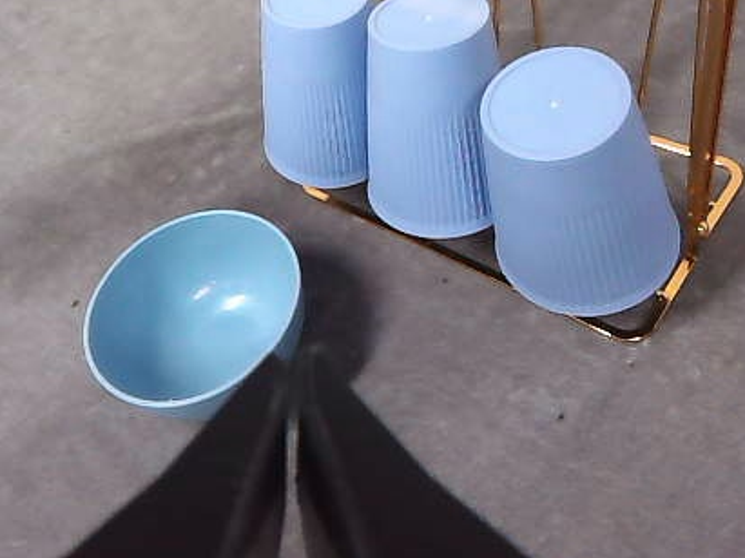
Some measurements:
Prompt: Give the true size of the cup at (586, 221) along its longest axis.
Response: Around 119 millimeters, longest side.

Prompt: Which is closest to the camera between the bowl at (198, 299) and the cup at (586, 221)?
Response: The cup is in front.

